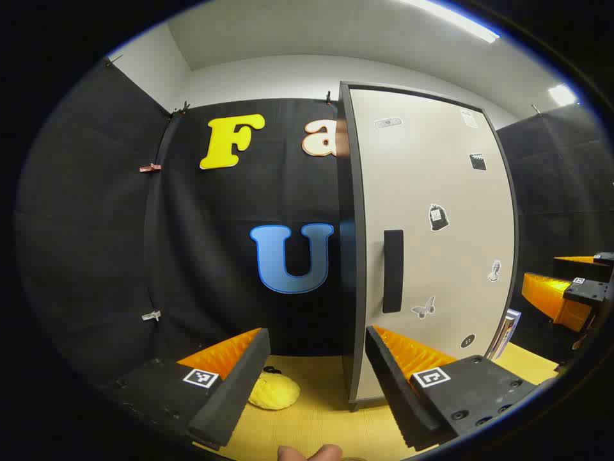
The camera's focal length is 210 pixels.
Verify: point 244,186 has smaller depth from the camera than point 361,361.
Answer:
No
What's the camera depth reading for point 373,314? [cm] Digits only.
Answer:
30.3
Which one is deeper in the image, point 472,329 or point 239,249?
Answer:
point 239,249
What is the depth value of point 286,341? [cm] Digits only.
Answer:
73.2
